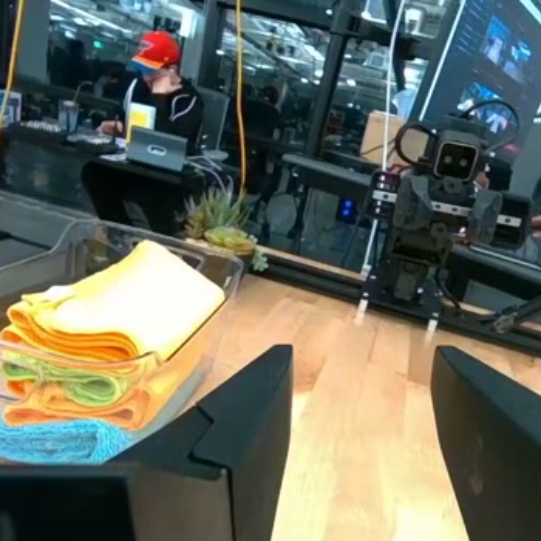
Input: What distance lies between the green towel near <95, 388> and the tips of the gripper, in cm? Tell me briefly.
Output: 27.2cm away.
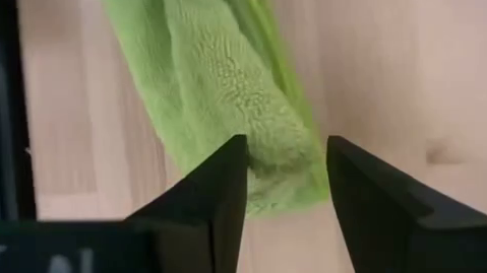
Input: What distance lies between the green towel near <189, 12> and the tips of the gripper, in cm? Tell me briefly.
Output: 8.5cm away.
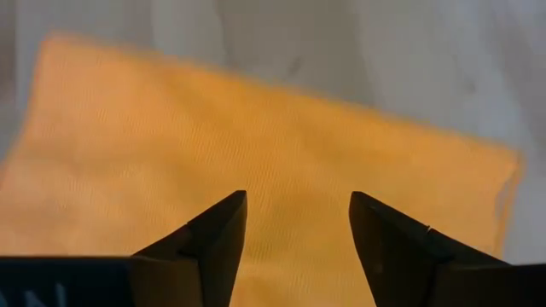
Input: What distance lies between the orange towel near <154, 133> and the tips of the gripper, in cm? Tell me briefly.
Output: 11.5cm away.
